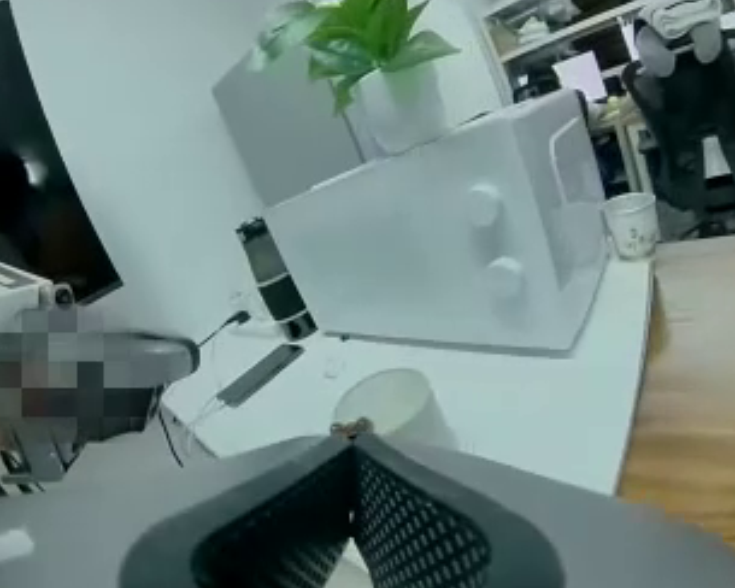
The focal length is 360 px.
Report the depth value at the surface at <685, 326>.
Looking through the camera, the surface at <685, 326> is about 33.6 centimetres away.
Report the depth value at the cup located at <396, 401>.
Looking through the camera, the cup located at <396, 401> is about 28.2 centimetres away.
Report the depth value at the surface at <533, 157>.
Looking through the camera, the surface at <533, 157> is about 30.2 centimetres away.
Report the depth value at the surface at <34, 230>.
Looking through the camera, the surface at <34, 230> is about 54.1 centimetres away.
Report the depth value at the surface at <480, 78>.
Looking through the camera, the surface at <480, 78> is about 249.2 centimetres away.
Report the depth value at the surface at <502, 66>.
Looking through the camera, the surface at <502, 66> is about 260.9 centimetres away.
